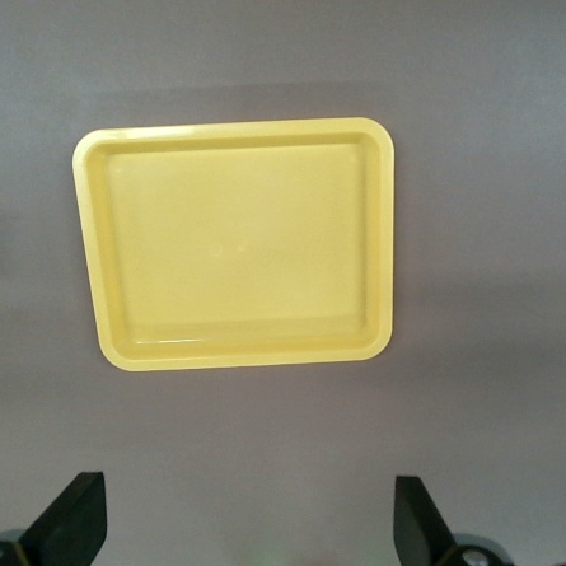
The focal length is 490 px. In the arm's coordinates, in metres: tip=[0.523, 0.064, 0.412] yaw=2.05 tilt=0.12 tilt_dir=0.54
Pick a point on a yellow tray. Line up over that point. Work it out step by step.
Yellow tray: at (92, 252)
Spot straight below the gripper: (271, 273)
Gap right in the image ≈ -0.195 m
Gap up in the image ≈ 0.031 m
Image right, in the arm's axes = (cos(yaw), sin(yaw)) = (cos(2.05), sin(2.05)) = (-0.461, 0.887)
Image up, in the arm's axes = (-sin(yaw), cos(yaw)) = (-0.887, -0.461)
Move = gap right × image right + gap up × image up = -0.195 × (-0.461, 0.887) + 0.031 × (-0.887, -0.461) = (0.062, -0.187) m
New position = tip + move = (0.523, 0.064) + (0.062, -0.187) = (0.585, -0.123) m
Length of the move = √(0.062² + (-0.187)²) = 0.197 m
Lined up to begin with (within 0.02 m)? 0.197 ≥ 0.02, so no
